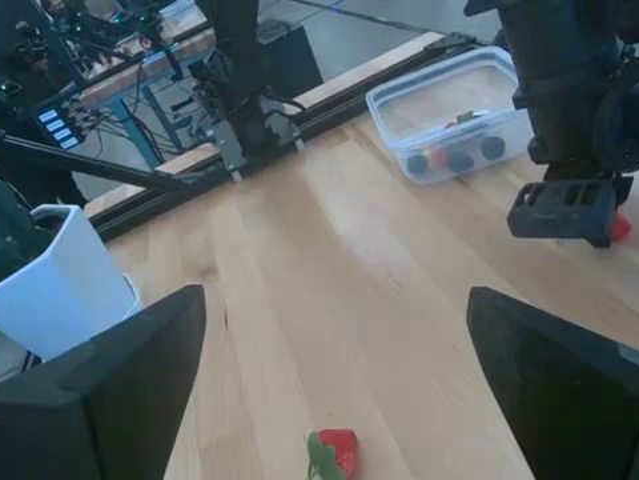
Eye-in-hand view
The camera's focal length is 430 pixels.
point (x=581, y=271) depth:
34.2 cm
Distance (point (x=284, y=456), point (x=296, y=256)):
21.6 cm
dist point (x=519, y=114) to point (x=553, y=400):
40.2 cm
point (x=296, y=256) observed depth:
47.7 cm
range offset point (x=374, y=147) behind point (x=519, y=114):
17.3 cm
